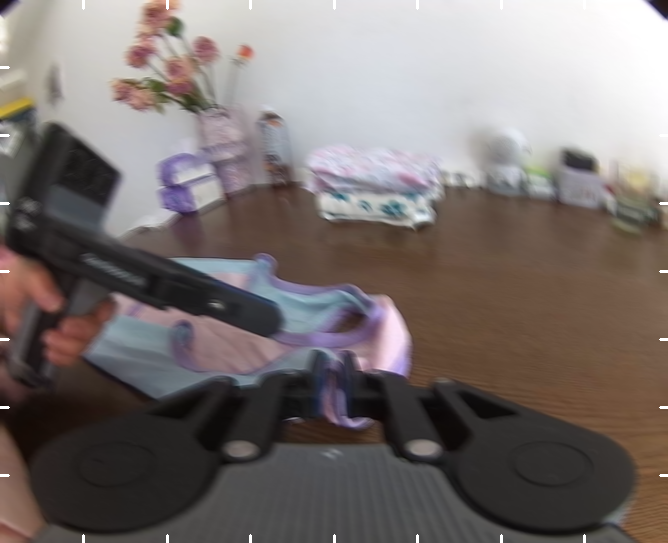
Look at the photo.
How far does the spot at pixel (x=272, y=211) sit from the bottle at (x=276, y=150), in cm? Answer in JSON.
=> {"value_cm": 22.6}
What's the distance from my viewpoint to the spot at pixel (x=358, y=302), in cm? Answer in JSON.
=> {"value_cm": 25.8}
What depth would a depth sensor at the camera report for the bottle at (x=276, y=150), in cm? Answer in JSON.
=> {"value_cm": 70.4}
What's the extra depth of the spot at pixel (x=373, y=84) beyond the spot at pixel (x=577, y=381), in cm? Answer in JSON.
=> {"value_cm": 41.4}
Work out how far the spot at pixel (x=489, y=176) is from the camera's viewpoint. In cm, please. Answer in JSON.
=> {"value_cm": 54.2}
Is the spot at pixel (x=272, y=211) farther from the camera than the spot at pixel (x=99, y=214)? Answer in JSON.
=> {"value": true}
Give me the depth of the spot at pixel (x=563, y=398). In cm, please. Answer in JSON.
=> {"value_cm": 15.8}
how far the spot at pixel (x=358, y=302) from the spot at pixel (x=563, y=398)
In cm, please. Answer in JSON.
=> {"value_cm": 17.9}
